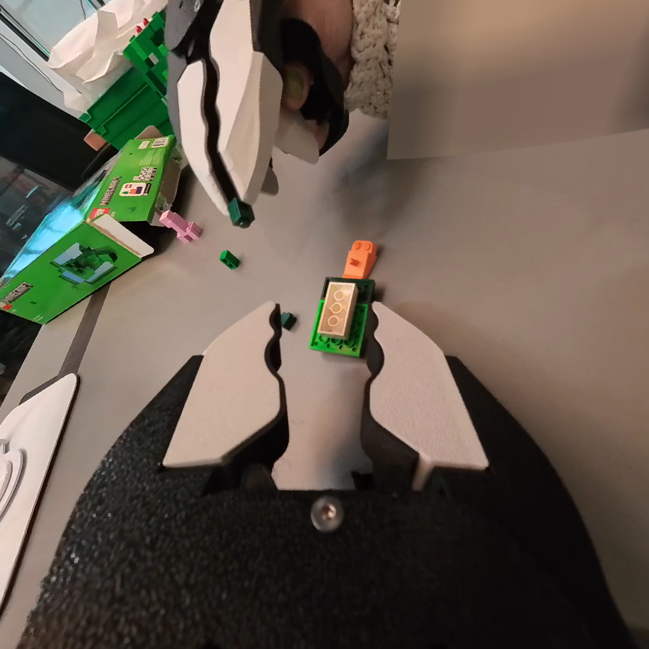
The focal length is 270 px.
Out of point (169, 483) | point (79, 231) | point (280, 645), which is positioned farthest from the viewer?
point (79, 231)

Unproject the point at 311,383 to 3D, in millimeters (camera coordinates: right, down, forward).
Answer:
(-8, 36, 167)

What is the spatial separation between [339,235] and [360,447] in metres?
0.155

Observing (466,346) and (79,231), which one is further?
(79,231)

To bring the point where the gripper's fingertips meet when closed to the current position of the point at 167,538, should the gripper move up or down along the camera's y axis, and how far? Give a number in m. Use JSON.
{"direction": "down", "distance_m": 0.045}

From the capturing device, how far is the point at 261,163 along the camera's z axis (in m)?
0.119

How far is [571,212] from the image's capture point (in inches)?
5.50

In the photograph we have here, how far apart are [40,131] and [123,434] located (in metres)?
1.638

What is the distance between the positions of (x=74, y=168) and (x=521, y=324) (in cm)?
155.9

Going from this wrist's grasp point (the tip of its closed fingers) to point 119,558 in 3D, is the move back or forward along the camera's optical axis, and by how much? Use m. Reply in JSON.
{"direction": "back", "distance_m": 0.098}

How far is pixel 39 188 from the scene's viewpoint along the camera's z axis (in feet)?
9.447

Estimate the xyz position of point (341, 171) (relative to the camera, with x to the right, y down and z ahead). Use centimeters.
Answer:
(1.6, -14.4, 25.6)

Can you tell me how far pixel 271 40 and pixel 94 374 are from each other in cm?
35.1

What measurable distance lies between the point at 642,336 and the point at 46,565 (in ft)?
1.274

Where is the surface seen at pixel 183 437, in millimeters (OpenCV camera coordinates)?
(-34, 28, 66)

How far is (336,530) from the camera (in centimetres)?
4.8

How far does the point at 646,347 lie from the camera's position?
0.104 meters

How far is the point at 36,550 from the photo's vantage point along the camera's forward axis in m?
0.218

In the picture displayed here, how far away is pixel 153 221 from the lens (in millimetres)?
352

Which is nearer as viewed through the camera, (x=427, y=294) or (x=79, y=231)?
(x=427, y=294)

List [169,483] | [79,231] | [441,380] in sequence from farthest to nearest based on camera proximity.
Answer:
[79,231] → [441,380] → [169,483]

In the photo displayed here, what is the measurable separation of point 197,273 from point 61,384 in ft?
0.712

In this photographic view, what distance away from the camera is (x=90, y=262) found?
377mm

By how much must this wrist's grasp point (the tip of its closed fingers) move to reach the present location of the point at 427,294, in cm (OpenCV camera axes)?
(6.0, -0.8, 1.4)

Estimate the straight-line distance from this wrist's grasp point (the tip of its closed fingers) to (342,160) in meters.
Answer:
0.193

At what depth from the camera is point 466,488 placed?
0.057m

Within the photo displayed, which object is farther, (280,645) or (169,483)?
(169,483)
